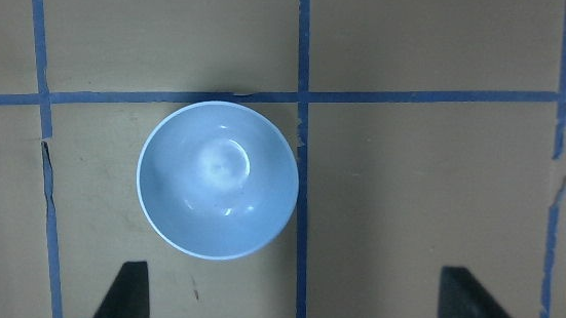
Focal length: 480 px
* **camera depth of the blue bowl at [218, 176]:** 45.1 centimeters
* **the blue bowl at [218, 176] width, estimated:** 13.7 centimeters
